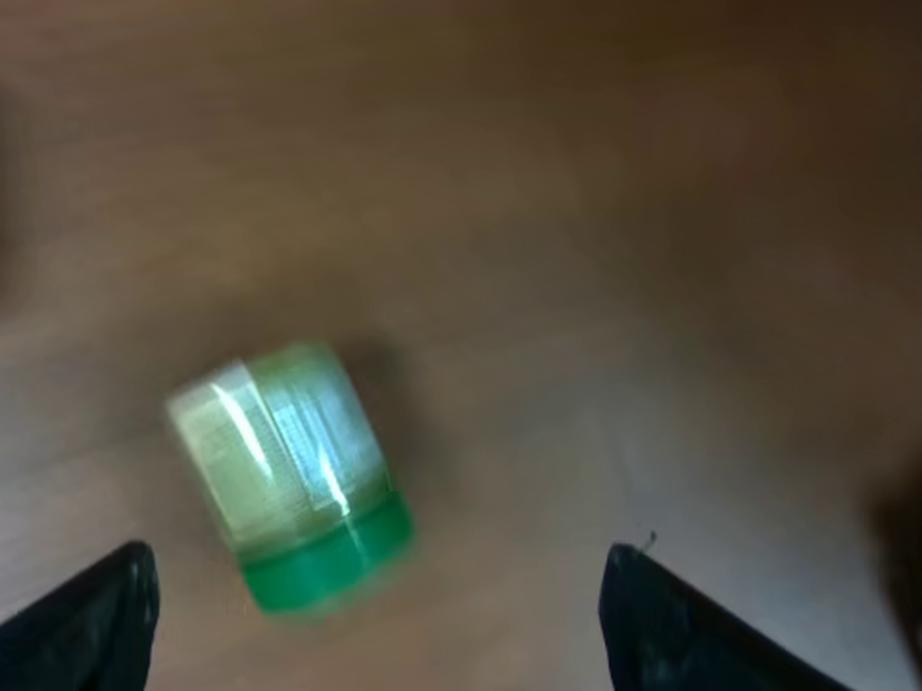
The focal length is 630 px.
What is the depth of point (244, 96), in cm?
29.4
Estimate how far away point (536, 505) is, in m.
0.287
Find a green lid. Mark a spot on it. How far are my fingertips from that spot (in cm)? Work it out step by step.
Where the fingertips would meet: pixel (379, 572), depth ≈ 9.5 cm
Green lid: pixel (312, 572), depth ≈ 20.9 cm
Forward = object depth − fingertip depth = 20.9 − 9.5 = 11.4 cm
Right of the fingertips ≈ -2.3 cm
Down from the fingertips ≈ 4.2 cm
Total distance = √(forward² + right² + down²) = √(11.4² + (-2.3)² + 4.2²) = 12.4 cm
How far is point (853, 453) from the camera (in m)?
0.318
